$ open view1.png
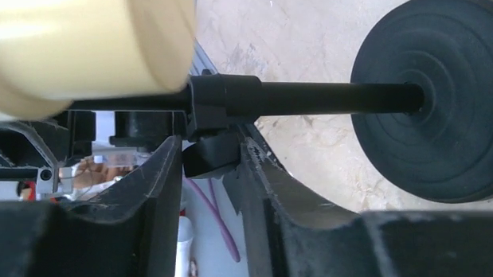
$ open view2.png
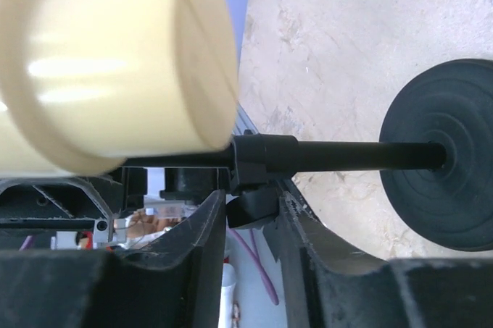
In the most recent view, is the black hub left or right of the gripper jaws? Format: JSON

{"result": "right"}

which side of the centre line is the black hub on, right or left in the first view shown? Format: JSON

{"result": "right"}

